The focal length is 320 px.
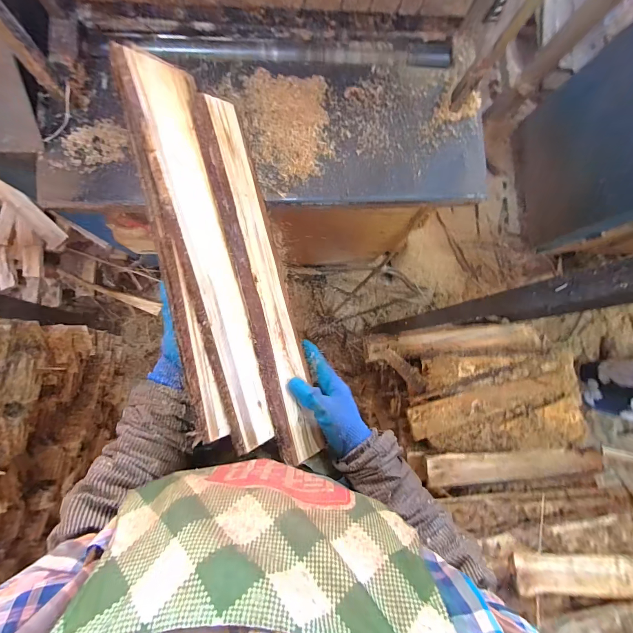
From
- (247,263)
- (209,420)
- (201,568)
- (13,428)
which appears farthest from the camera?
(13,428)

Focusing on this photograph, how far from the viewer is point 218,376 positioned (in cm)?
38.6

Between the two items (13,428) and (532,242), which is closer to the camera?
(13,428)

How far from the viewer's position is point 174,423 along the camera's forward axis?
15.60 inches

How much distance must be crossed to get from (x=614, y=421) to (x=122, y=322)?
7.337 feet

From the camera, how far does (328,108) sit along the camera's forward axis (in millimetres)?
515

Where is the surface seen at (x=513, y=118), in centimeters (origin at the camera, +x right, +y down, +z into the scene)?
(91.0, -91.6, 148.1)

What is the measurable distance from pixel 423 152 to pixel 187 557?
592 millimetres

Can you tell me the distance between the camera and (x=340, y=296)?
1.32 meters

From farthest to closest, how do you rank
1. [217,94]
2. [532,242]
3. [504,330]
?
[532,242] > [504,330] > [217,94]

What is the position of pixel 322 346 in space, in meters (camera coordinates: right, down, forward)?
(0.027, 0.130, 1.367)

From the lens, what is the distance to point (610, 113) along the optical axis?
1.03m

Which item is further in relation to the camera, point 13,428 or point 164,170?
point 13,428

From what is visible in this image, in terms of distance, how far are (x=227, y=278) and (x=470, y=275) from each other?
1.28 meters

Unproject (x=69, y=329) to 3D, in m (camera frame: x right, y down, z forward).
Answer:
(-0.586, 0.030, 0.760)

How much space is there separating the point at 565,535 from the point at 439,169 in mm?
856

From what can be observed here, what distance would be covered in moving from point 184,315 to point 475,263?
1377 millimetres

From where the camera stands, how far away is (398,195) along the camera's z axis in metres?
0.52

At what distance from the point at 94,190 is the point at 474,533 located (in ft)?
3.27

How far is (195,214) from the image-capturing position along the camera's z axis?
0.41 metres

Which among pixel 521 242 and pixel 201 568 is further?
pixel 521 242

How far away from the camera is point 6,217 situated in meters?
1.01

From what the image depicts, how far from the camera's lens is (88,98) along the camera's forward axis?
0.48 meters
